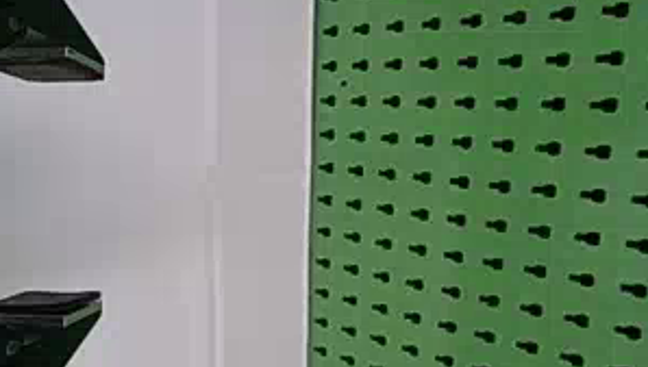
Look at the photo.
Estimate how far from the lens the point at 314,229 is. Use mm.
737 mm.
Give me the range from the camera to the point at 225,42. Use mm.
539 mm.
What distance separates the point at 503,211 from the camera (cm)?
58.8 cm.
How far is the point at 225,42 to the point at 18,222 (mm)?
294 mm.
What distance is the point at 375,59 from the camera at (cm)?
65.2 cm.
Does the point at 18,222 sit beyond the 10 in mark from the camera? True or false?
True.
